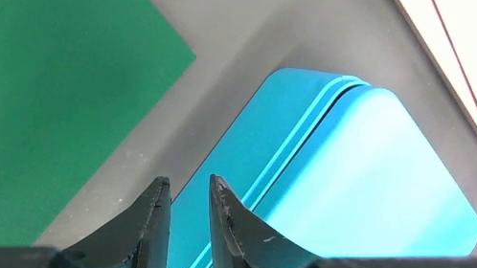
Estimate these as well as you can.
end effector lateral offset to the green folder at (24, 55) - Left by 7.4 centimetres.
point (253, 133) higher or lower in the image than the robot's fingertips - Higher.
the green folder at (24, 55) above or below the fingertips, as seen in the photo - Above.
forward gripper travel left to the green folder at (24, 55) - 5.4 centimetres.
